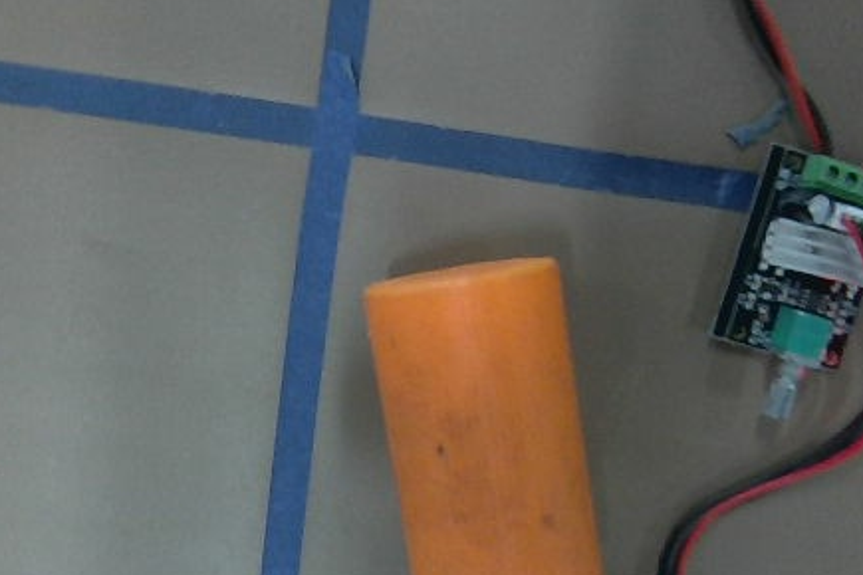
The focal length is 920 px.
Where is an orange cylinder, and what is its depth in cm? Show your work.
Location: (471, 340)
Opposite edges: (395, 467), (581, 440)
Span in pixels = sqrt((581 - 395)^2 + (467 - 440)^2) = 188 px
Real span ≈ 4.3 cm
Depth = focal length * real span / span in pixels = 920 * 4.3 / 188 = 21.0 cm
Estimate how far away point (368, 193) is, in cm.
23.0
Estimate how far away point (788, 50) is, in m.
0.23
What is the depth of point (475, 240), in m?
0.23
